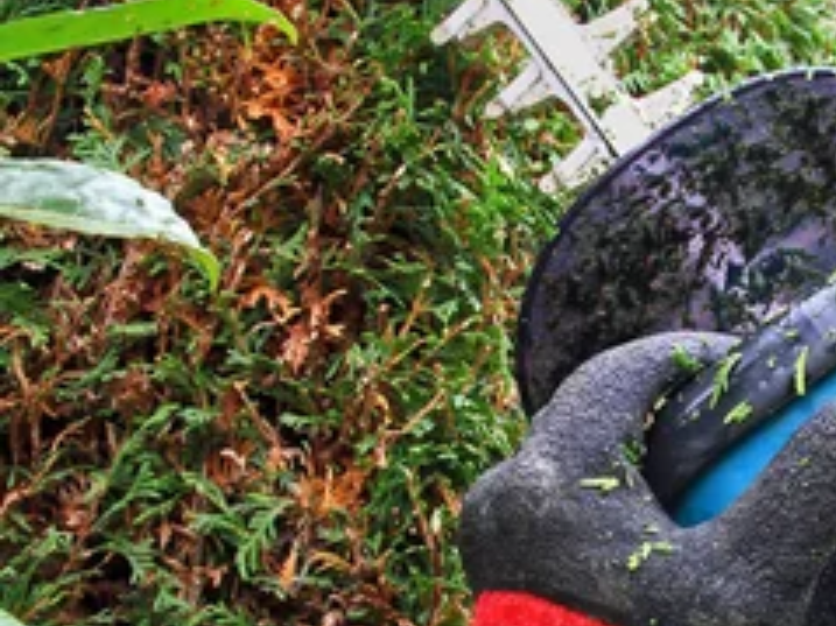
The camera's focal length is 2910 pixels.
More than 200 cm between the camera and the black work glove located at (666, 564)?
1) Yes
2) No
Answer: 2
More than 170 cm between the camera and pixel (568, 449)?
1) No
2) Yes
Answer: 1
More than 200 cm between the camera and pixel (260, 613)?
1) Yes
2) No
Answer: 2
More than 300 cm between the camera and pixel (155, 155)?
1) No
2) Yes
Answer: 1
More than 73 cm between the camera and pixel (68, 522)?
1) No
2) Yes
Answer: 2
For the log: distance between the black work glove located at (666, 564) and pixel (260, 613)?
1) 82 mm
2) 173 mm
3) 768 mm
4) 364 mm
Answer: 4
